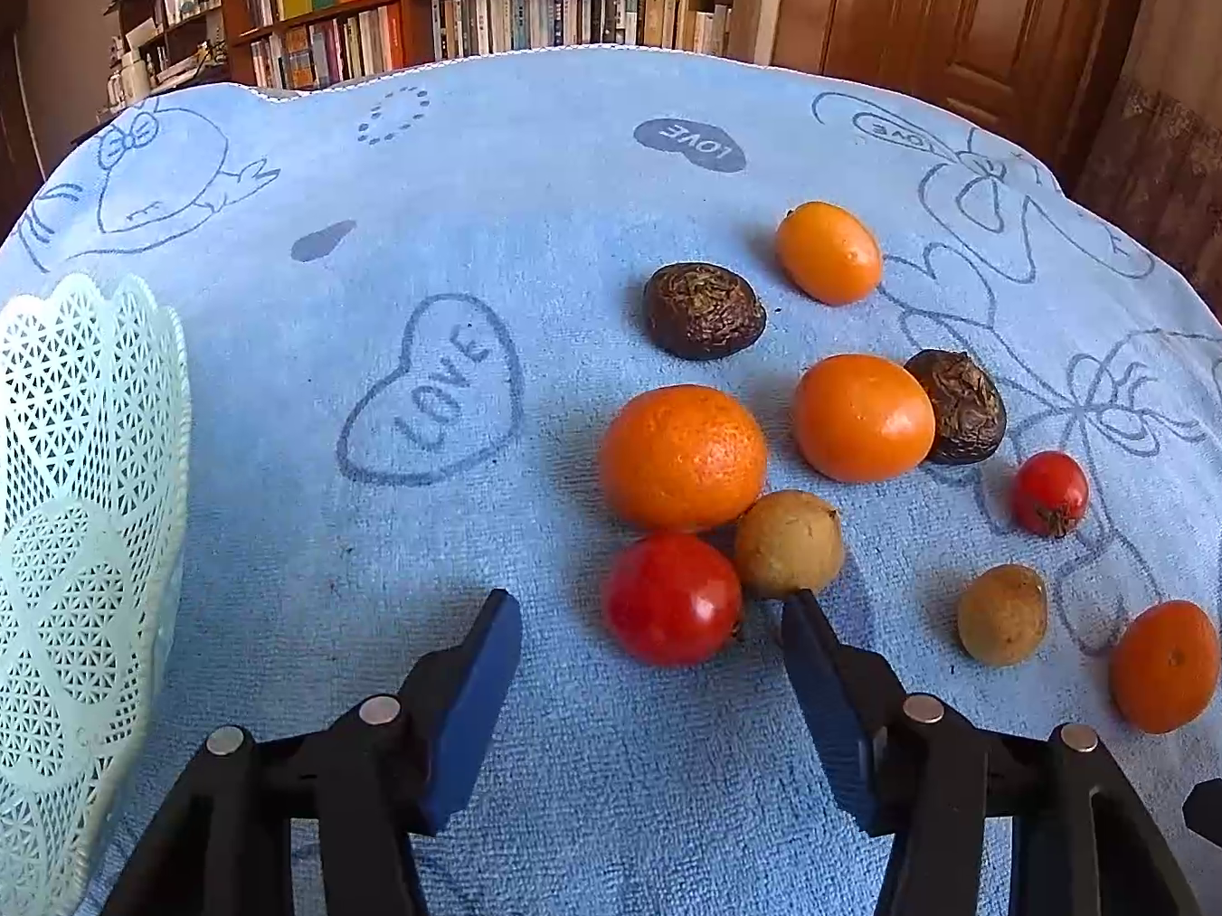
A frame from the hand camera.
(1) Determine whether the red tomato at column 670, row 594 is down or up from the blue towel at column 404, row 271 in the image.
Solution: Down
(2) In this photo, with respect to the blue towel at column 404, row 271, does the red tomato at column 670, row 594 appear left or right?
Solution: Right
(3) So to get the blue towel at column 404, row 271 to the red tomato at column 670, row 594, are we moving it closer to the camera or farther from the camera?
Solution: Closer
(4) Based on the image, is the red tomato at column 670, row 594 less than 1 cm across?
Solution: No
